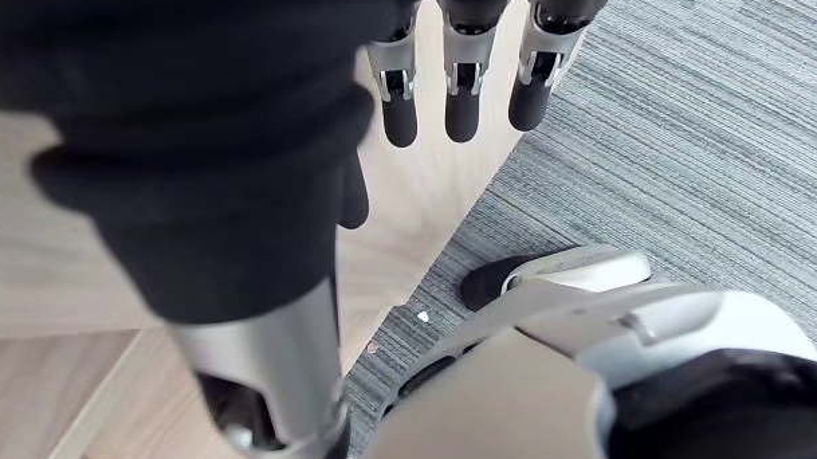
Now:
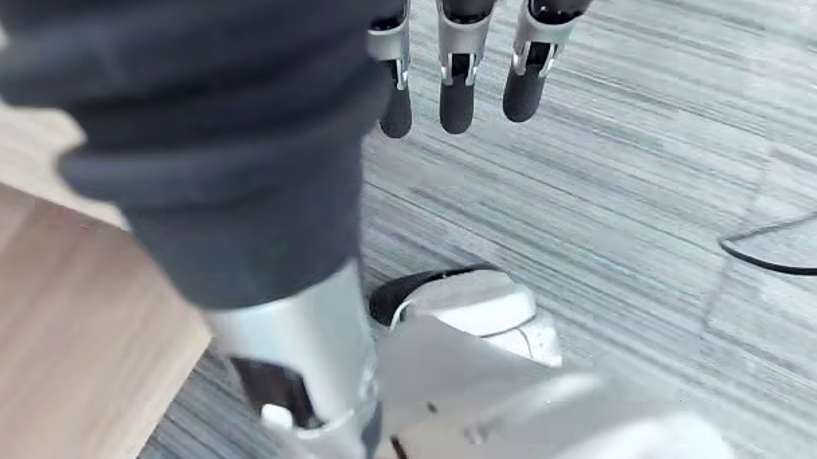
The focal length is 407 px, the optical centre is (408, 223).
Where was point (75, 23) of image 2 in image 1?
on the gripper
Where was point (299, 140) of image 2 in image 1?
on the gripper
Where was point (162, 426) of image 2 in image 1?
hidden
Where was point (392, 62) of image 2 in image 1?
on the gripper
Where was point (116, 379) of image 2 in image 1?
hidden
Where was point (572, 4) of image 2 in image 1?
on the gripper
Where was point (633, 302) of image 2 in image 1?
hidden
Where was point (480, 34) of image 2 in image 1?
moved
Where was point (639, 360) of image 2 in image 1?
hidden
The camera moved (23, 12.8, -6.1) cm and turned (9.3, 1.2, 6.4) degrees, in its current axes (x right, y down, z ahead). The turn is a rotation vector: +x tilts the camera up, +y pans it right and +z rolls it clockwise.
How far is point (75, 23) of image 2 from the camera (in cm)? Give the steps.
In image 1: it moves with the camera, so can't triangulate
Estimated depth ~ 3.9 cm
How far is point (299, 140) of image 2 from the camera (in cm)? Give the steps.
In image 1: it moves with the camera, so can't triangulate
Estimated depth ~ 5.0 cm
